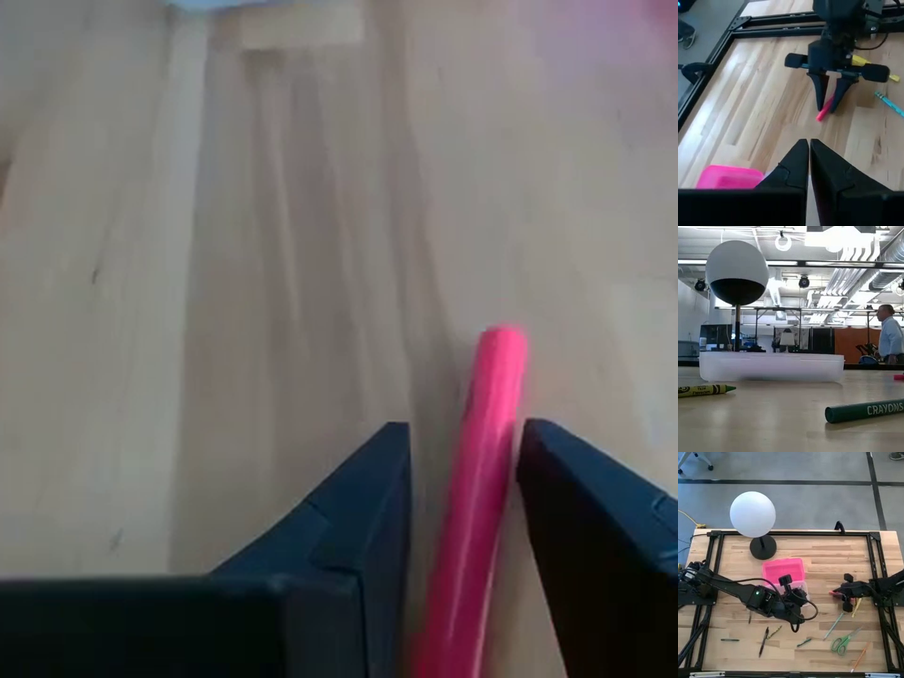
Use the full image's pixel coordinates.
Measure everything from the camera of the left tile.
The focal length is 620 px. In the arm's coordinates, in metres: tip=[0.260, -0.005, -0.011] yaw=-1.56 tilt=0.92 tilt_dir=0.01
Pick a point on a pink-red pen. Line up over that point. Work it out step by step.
Pink-red pen: at (475, 453)
Going straight down, the gripper lands at: (464, 445)
Error right in the picture ≈ 0.001 m
Error up in the picture ≈ -0.002 m
Picture right, in the arm's axes = (cos(yaw), sin(yaw)) = (cos(-1.56), sin(-1.56)) = (0.011, -1.000)
Picture up, in the arm's axes = (-sin(yaw), cos(yaw)) = (1.000, 0.011)
Move = error right × picture right + error up × picture up = 0.001 × (0.011, -1.000) + (-0.002) × (1.000, 0.011) = (-0.002, -0.001) m
Goal = tip + move = (0.260, -0.005) + (-0.002, -0.001) = (0.258, -0.006) m
Length of the move = √((-0.002)² + (-0.001)²) = 0.002 m
Already lined up (within 0.02 m)? 0.002 < 0.02, so yes
